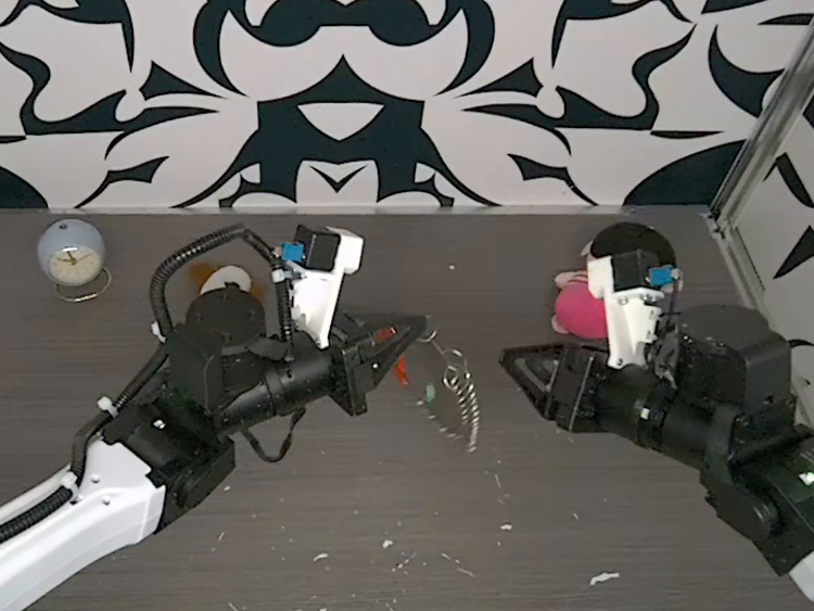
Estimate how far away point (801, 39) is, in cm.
107.2
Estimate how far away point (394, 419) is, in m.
0.844
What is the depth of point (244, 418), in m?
0.634
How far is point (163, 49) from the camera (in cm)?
107.9
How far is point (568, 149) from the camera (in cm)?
121.4
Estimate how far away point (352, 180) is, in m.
1.254
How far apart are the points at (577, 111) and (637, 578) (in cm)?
63.1
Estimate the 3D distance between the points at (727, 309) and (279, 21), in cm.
68.3
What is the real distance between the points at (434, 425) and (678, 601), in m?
0.324
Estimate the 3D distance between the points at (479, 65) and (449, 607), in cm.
68.8
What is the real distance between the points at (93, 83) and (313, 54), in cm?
30.3
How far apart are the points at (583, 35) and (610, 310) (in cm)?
55.8
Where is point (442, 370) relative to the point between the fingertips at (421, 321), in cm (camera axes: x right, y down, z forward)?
1.9, 4.3, 0.9
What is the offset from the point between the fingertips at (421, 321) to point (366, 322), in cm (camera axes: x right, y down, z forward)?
-5.2, -0.1, -4.7
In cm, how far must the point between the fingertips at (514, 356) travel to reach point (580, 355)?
10.4
